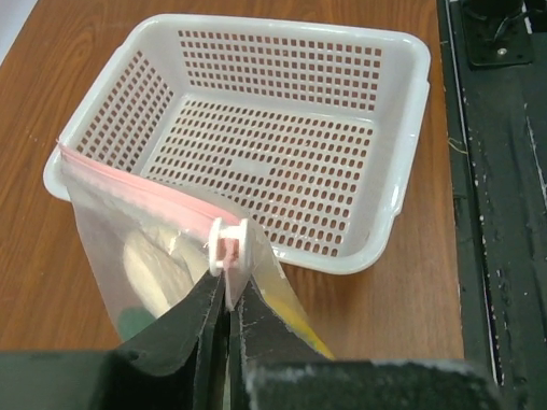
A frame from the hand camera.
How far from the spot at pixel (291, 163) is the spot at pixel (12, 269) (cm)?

Approximately 36.3 cm

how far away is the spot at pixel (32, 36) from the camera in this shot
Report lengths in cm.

Approximately 72.0 cm

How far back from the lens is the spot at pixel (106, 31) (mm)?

Approximately 689 mm

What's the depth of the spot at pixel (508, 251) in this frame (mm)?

Approximately 413 mm

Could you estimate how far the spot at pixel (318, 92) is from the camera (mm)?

Approximately 508 mm

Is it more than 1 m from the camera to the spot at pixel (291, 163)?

No

